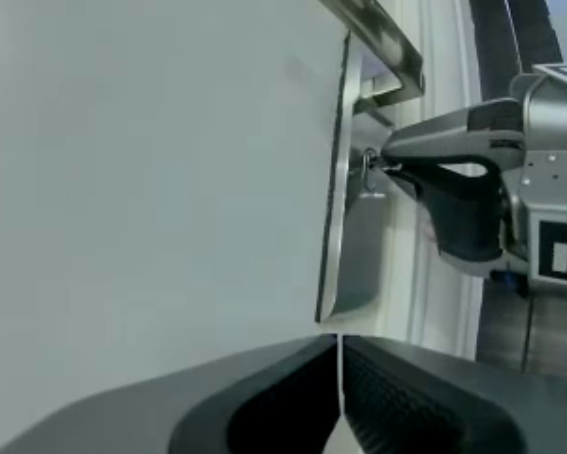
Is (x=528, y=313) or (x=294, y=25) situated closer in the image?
(x=294, y=25)

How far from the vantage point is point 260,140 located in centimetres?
17.5

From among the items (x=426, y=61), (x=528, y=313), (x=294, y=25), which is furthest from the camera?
(x=528, y=313)

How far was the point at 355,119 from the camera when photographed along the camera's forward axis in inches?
8.54

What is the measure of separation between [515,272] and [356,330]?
139mm

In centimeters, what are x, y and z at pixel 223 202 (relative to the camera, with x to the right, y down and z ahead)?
(-3.4, -1.4, 16.1)

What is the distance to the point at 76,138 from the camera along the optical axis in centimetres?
11.4

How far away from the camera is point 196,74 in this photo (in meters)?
0.147

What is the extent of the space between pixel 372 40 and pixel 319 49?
57 mm

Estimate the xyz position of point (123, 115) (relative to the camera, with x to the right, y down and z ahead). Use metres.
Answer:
(-0.079, -0.051, 0.126)

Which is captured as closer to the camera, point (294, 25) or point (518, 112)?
point (518, 112)

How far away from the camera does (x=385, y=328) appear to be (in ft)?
0.807

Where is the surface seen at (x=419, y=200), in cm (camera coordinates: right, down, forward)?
(10.5, -1.9, 20.2)

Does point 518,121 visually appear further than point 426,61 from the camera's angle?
No

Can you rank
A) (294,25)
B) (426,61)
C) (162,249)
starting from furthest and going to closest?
(426,61) > (294,25) > (162,249)

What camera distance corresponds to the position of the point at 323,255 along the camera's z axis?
0.682 feet

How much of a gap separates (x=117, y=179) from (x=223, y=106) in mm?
72

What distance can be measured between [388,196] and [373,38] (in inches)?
5.40

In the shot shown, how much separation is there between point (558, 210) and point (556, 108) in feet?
0.195

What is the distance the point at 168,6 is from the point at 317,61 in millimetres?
117

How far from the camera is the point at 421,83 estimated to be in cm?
19.6

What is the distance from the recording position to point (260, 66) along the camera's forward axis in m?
0.172

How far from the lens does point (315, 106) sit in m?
0.202
